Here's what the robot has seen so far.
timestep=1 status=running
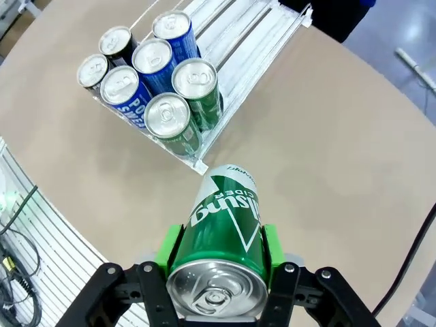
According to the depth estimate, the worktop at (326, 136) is 388 millimetres from the camera.
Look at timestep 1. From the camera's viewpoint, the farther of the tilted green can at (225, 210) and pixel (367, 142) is pixel (367, 142).
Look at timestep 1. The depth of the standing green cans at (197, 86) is 263 millimetres.
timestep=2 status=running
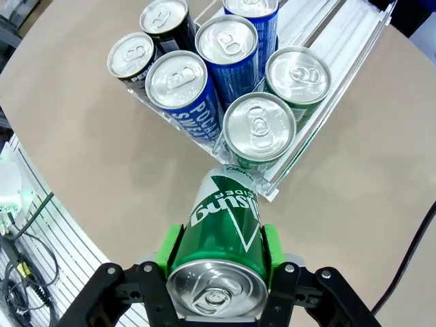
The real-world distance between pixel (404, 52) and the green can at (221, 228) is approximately 416 millimetres.
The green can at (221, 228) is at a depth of 114 millimetres.
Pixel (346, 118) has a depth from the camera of 295 millimetres.
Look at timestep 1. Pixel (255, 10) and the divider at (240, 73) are 161 millimetres apart.
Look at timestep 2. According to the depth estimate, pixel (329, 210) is 290 millimetres from the camera.
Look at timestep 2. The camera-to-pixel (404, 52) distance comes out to 286 millimetres.
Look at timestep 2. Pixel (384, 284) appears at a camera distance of 266 millimetres.
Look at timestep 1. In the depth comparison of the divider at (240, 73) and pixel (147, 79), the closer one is pixel (147, 79).
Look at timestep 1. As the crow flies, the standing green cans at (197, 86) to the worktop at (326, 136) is 246 millimetres.
